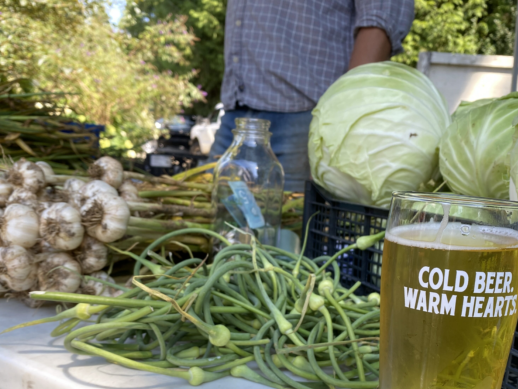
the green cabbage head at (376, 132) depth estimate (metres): 0.758
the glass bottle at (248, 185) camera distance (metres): 0.892
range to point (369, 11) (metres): 1.218
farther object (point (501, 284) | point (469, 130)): point (469, 130)
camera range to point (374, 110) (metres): 0.760
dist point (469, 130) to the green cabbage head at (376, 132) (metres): 0.110
